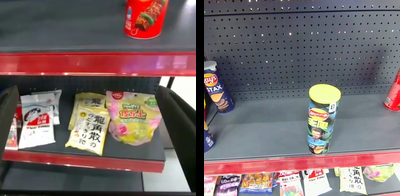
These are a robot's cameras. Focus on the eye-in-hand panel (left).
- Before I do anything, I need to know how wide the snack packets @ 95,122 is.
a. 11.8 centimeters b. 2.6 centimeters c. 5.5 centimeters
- a
